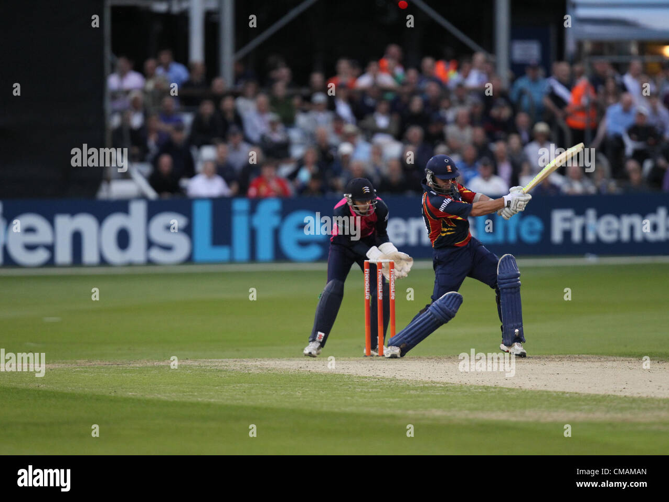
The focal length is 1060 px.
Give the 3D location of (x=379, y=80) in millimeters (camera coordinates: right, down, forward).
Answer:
(1038, -3965, 24752)

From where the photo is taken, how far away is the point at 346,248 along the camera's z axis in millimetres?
11805

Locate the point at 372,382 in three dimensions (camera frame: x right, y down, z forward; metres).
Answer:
(0.36, 1.24, 9.99)

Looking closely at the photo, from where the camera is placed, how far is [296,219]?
861 inches

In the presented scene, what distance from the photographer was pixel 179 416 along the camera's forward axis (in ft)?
28.5

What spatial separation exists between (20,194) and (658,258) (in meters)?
13.2

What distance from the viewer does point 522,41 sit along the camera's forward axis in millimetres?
30543

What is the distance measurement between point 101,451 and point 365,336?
466 cm

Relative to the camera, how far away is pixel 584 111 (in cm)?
2390

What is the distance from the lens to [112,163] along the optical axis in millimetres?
21787

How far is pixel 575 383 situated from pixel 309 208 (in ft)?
41.1

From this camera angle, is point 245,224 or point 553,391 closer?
point 553,391

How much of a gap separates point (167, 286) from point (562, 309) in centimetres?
720

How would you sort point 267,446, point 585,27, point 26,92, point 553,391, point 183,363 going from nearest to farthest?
point 267,446
point 553,391
point 183,363
point 26,92
point 585,27

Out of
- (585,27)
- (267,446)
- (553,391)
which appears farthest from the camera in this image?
(585,27)

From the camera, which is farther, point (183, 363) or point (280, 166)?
point (280, 166)

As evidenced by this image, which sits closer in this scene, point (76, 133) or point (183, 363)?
point (183, 363)

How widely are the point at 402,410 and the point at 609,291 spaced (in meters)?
9.92

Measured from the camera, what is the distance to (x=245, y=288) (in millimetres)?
18950

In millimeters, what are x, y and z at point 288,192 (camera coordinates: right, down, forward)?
(-951, -1208, 22139)

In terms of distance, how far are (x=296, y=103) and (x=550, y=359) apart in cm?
1361

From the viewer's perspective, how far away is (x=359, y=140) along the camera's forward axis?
75.7 ft

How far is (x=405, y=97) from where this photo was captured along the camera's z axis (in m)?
23.7
